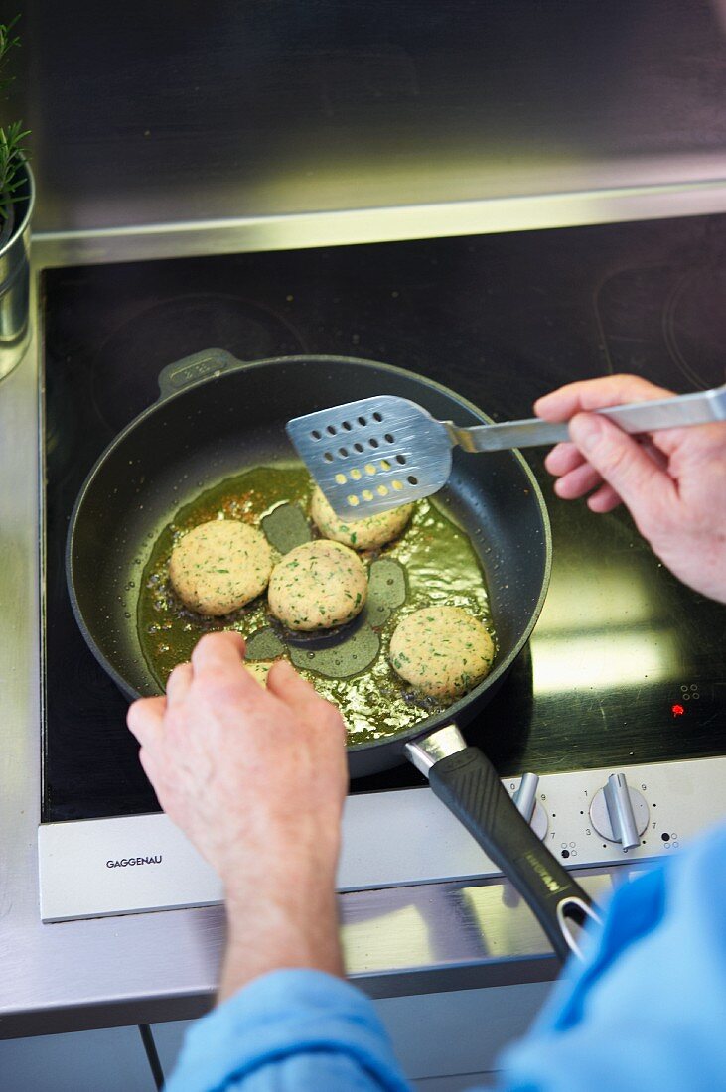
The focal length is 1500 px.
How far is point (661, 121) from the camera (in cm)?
113.2
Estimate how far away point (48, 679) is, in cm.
91.0
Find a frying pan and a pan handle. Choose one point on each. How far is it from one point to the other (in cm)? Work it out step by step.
Frying pan: at (249, 433), depth: about 104.4 cm
Pan handle: at (505, 833), depth: about 78.2 cm
Difference in the image plane: about 27.6 cm
Depth difference = 104.4 - 78.2 = 26.2 cm
Total distance = sqrt(difference in the image plane^2 + depth difference^2) = sqrt(27.6^2 + 26.2^2) = 38.1 cm
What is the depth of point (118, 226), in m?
1.141
